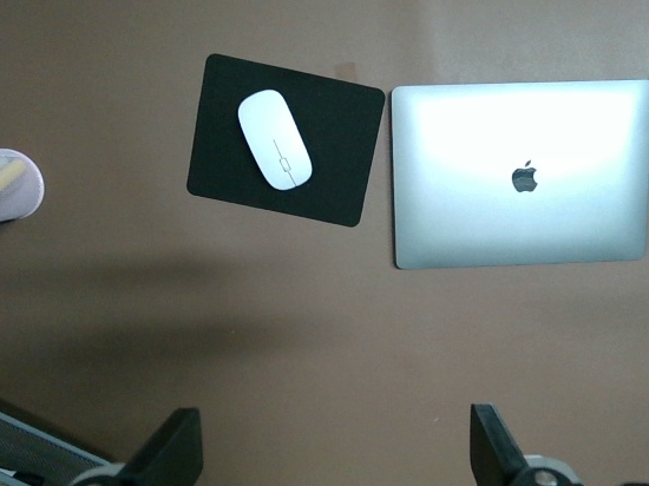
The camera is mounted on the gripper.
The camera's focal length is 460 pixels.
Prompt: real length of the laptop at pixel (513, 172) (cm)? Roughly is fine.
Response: Best guess, 30 centimeters.

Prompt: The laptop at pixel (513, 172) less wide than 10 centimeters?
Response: Nope

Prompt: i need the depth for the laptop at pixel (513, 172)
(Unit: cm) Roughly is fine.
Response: It's about 53 centimeters away.

